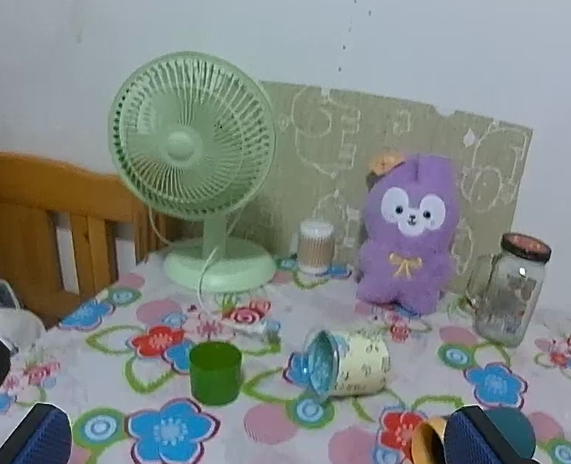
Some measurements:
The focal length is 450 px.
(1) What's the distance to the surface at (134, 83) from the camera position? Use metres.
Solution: 0.517 metres
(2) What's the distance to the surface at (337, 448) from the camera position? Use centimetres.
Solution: 37.3 centimetres
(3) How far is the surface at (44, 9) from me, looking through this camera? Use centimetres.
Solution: 73.8 centimetres
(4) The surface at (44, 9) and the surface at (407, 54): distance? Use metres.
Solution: 0.695 metres
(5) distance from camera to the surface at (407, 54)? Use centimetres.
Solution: 61.7 centimetres
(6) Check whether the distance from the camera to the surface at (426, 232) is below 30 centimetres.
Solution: no
